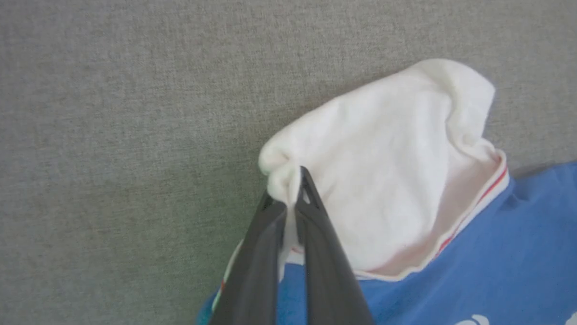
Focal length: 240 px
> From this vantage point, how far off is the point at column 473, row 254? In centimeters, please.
about 14.0 centimeters
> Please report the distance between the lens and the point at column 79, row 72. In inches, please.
about 4.0 inches
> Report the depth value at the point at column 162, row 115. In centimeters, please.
about 10.9 centimeters
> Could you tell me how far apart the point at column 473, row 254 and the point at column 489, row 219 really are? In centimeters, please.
about 2.3 centimeters
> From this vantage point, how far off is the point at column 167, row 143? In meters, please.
about 0.111 meters
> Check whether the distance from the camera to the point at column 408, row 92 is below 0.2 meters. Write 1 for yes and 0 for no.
1
